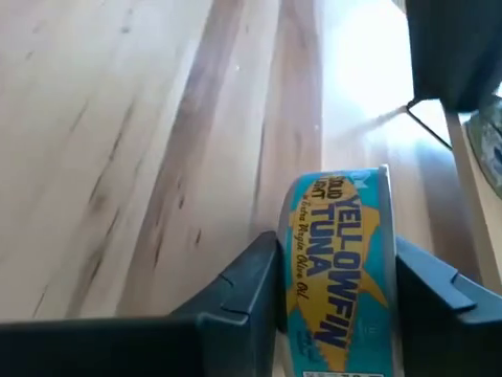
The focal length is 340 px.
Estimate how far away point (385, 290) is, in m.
0.084
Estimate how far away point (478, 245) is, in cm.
23.3
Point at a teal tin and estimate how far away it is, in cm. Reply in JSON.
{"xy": [335, 223], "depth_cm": 9.4}
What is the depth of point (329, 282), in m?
0.087
